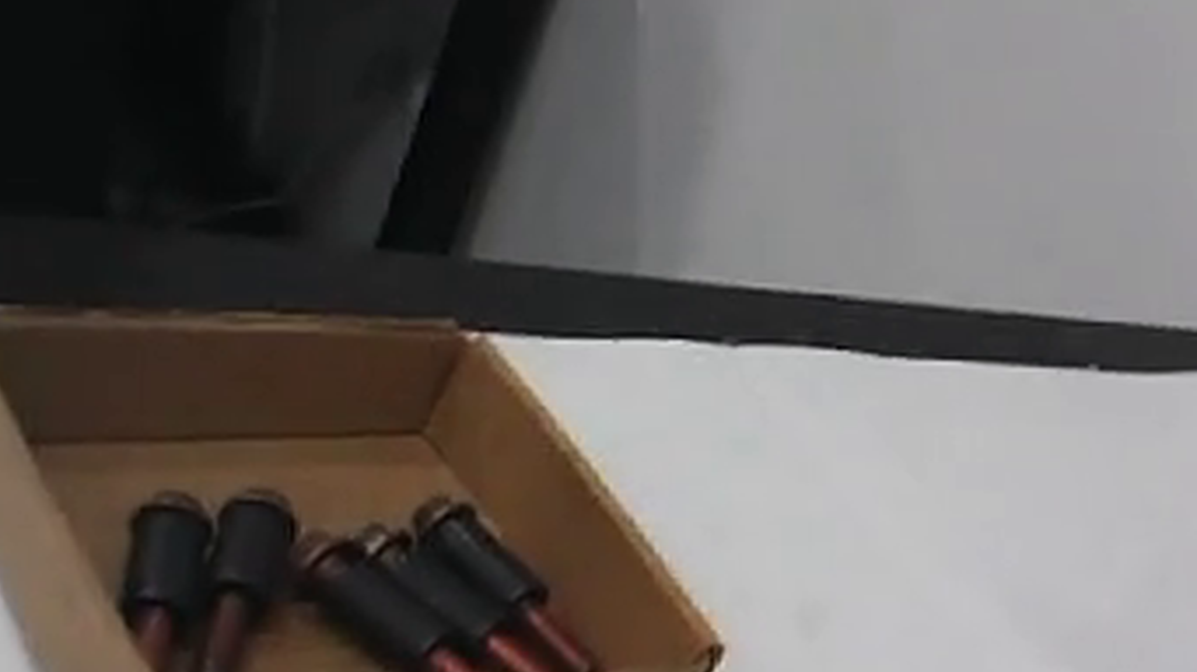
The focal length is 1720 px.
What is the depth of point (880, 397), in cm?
72.4
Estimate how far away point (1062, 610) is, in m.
0.639
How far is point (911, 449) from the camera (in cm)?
69.7
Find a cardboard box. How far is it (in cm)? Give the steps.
Position in the image: (78, 414)
Edges: (5, 590), (602, 487)
Span in pixels = √((602 - 5)² + (590 - 487)²) = 606 px
Actual span ≈ 15.8 cm
Distance = focal length · actual span / span in pixels = 1720 · 15.8 / 606 = 44.8 cm
